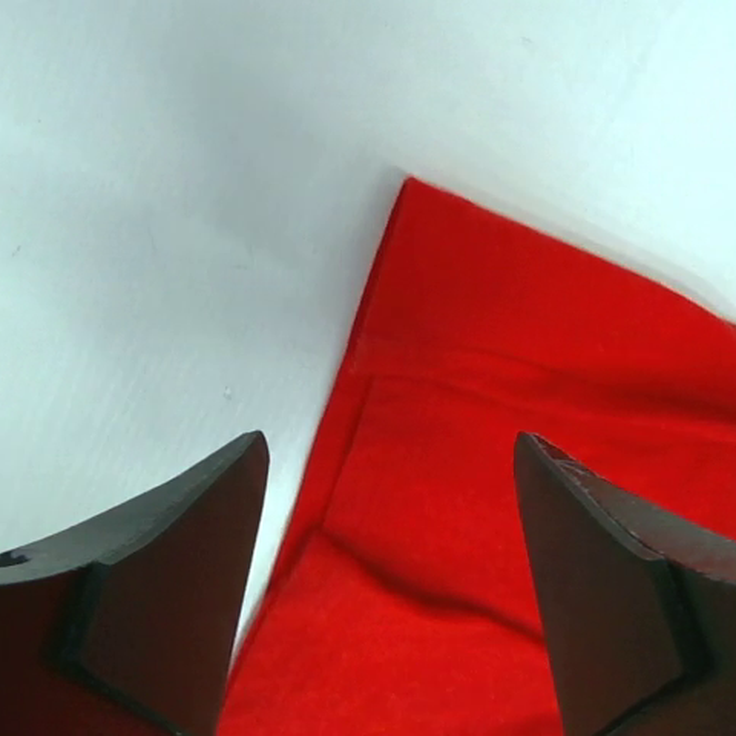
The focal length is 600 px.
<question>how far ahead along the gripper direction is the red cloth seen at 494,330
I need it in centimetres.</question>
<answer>5.4</answer>
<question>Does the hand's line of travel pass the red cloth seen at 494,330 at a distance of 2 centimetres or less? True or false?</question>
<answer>False</answer>
